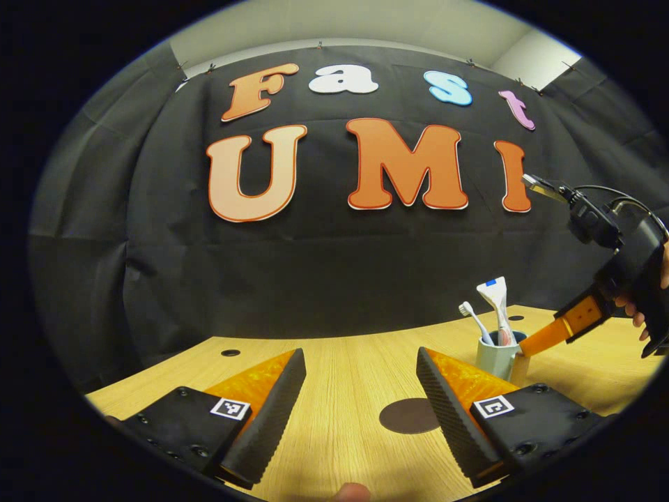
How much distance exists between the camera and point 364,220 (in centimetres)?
56.7

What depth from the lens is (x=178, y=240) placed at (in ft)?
1.781

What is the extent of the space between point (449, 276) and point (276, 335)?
0.537 meters

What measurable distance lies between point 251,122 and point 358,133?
329mm

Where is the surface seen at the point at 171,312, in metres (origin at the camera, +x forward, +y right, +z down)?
(0.521, -0.501, 0.201)

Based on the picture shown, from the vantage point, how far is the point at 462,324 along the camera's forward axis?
55.1 centimetres

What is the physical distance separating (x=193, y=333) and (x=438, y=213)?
2.785 feet

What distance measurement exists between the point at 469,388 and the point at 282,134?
682 millimetres

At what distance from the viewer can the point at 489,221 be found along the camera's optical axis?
0.580 meters

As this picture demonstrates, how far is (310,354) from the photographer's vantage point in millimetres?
478

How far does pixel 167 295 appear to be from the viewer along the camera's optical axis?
0.515 m

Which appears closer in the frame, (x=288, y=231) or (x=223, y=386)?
(x=223, y=386)

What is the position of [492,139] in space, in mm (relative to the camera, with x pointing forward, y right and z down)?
(563, 554, -476)

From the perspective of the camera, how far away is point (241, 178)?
54.8cm

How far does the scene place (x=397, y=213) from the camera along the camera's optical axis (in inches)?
22.40

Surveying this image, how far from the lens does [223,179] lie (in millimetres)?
546

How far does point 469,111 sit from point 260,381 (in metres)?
0.959

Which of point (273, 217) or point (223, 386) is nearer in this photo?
point (223, 386)

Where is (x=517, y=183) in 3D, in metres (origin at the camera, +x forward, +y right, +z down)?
(0.574, 0.651, -0.294)

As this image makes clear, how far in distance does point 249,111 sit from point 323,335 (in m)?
0.804
